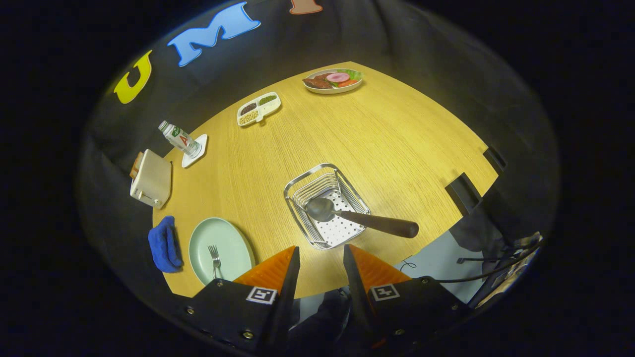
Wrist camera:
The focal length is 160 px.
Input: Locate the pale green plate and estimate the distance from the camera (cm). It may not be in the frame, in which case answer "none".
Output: (x=223, y=238), 27.0cm
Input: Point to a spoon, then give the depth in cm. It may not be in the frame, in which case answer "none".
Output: (x=359, y=218), 13.4cm
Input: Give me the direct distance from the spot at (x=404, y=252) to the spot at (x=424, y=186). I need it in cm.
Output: 12.5
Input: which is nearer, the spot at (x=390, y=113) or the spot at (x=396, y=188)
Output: spot at (x=396, y=188)
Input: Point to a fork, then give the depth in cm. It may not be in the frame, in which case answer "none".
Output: (x=215, y=260), 25.1cm
